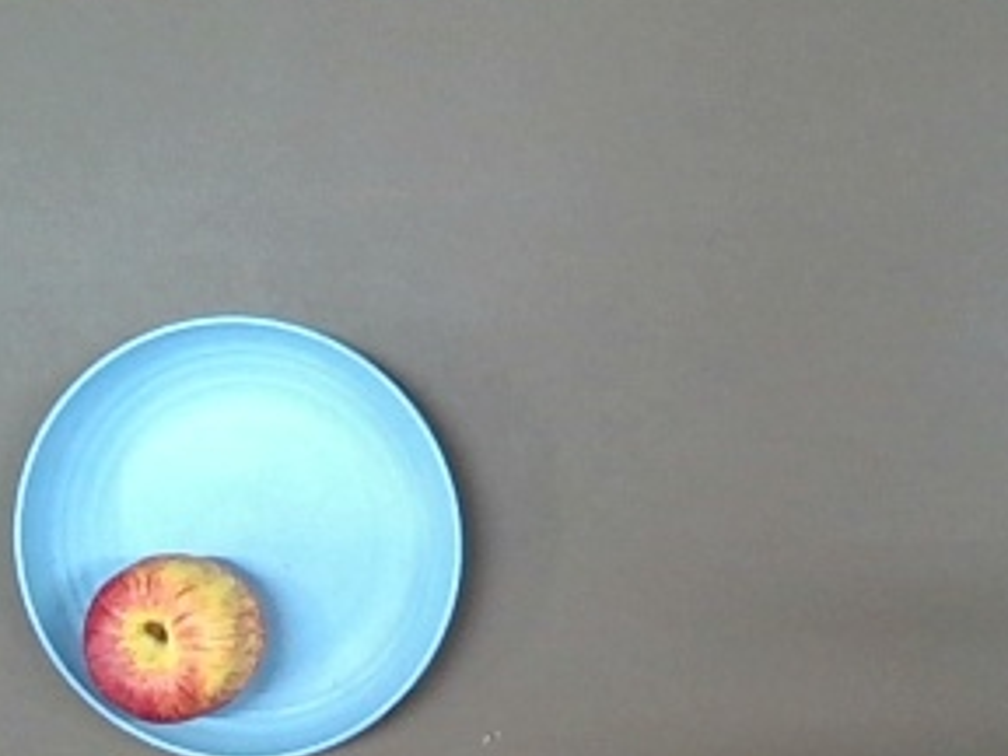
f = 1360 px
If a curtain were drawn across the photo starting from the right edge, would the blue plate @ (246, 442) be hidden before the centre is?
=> no
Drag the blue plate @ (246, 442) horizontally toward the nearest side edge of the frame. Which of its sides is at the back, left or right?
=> right
